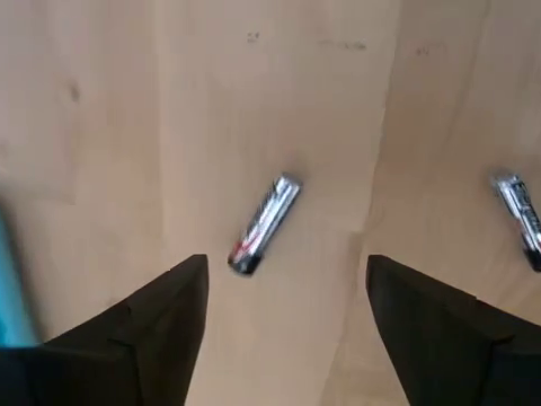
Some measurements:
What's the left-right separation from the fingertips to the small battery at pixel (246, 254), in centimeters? About 1.8 cm to the left, I think.
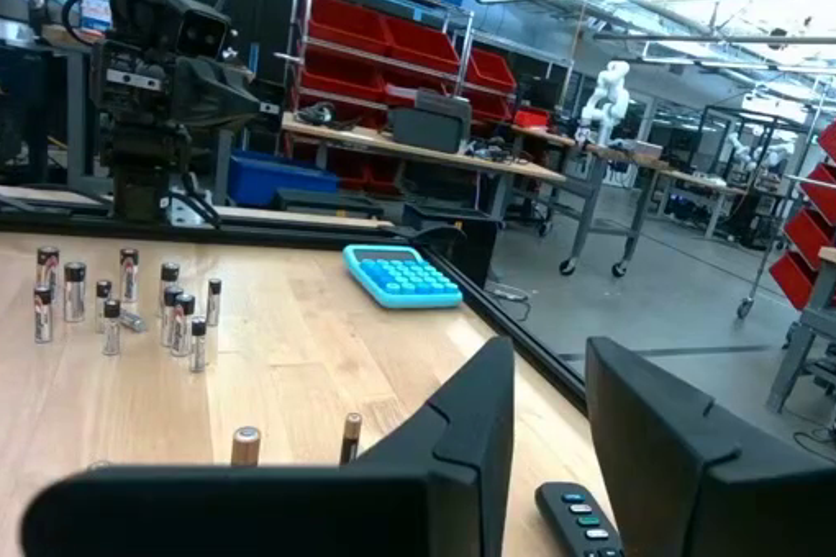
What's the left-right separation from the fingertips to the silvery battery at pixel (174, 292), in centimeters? About 26.7 cm to the left, I think.
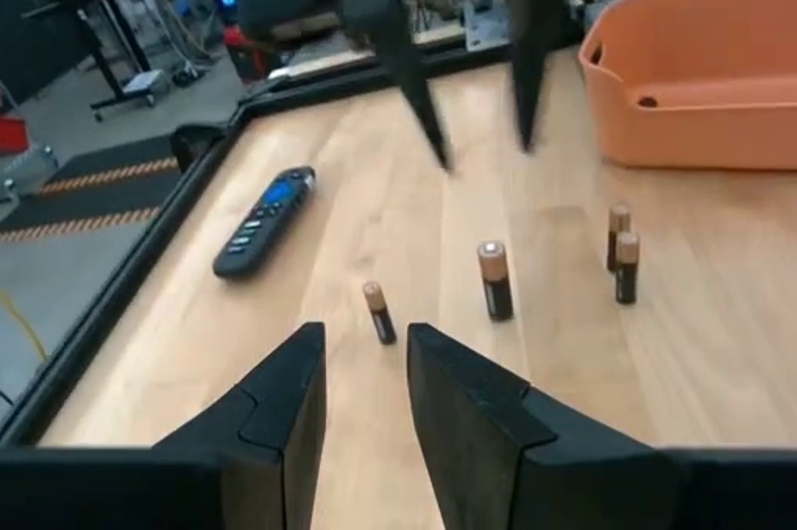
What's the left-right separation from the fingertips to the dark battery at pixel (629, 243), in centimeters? About 13.5 cm to the right, I think.
